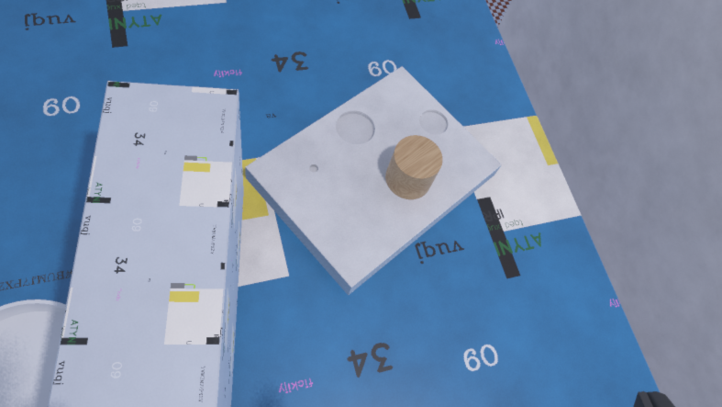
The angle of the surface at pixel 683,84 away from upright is 0°.
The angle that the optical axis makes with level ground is 63°.
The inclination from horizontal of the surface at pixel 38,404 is 0°.
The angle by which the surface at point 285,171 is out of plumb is 90°.
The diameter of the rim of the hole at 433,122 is 1 in.
